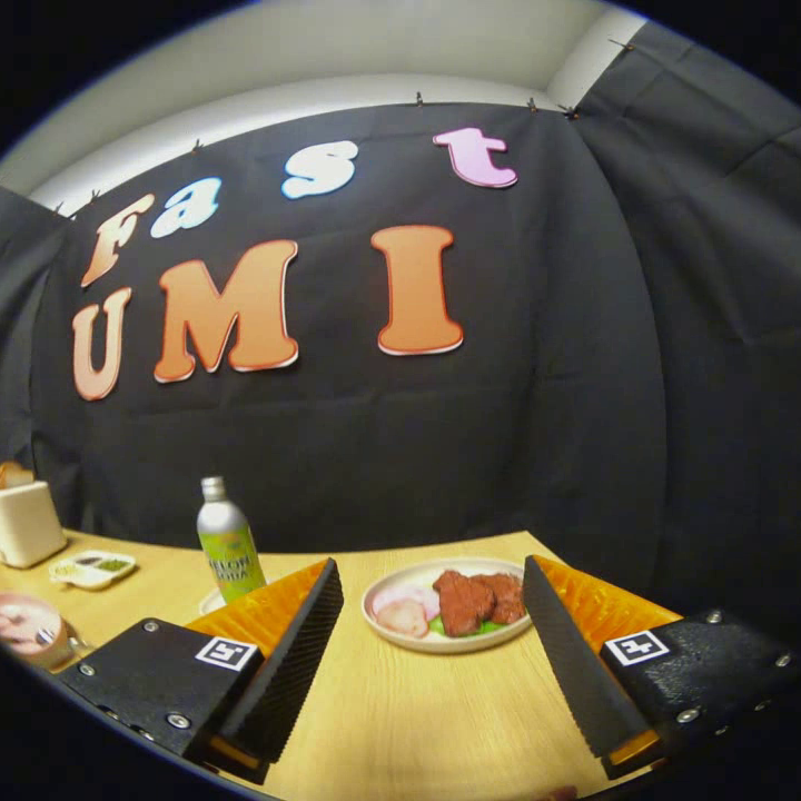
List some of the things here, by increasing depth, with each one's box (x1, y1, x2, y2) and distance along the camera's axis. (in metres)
brown fried meat: [473, 573, 526, 624]; 0.281 m
brown fried meat: [433, 570, 496, 636]; 0.301 m
green melon soda bottle: [197, 476, 266, 604]; 0.318 m
white oval plate: [359, 557, 531, 654]; 0.409 m
blue letter: [150, 177, 222, 238]; 0.625 m
blue letter: [281, 140, 358, 200]; 0.636 m
orange letter: [155, 240, 298, 383]; 0.636 m
pink letter: [433, 128, 517, 188]; 0.654 m
orange letter: [370, 226, 463, 356]; 0.661 m

